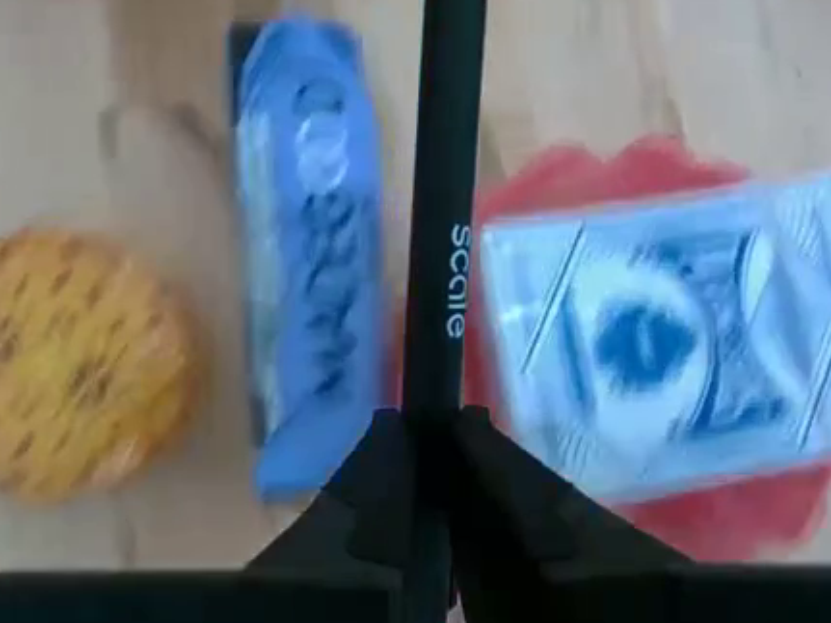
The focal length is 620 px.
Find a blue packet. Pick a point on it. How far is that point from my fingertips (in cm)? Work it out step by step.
Where the fingertips would meet: at (421, 431), depth: about 10.9 cm
Blue packet: at (307, 128), depth: about 17.5 cm
Forward = object depth - fingertip depth = 17.5 - 10.9 = 6.6 cm
Right of the fingertips: about -2.6 cm
Down from the fingertips: about -7.4 cm
Distance = sqrt(forward^2 + right^2 + down^2) = sqrt(6.6^2 + (-2.6)^2 + (-7.4)^2) = 10.3 cm
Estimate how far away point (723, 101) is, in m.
0.20
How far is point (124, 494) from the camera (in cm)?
17.2
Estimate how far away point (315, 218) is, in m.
0.17
